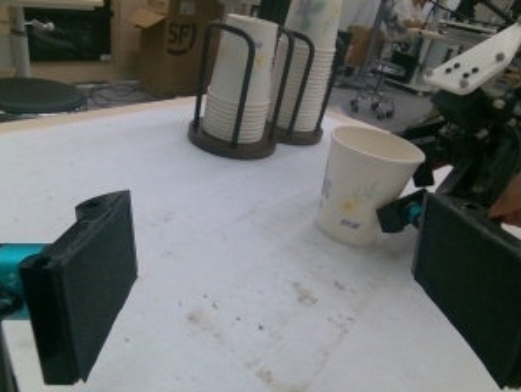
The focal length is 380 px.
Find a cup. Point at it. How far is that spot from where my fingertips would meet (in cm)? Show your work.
Where the fingertips would meet: at (273, 235), depth ≈ 11.4 cm
Cup: at (373, 161), depth ≈ 27.5 cm
Forward = object depth − fingertip depth = 27.5 − 11.4 = 16.1 cm
Right of the fingertips ≈ 8.6 cm
Down from the fingertips ≈ -4.2 cm
Straight-line distance = √(forward² + right² + down²) = √(16.1² + 8.6² + (-4.2)²) = 18.7 cm
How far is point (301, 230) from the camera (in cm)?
32.1
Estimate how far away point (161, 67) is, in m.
2.57
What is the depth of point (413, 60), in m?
3.94
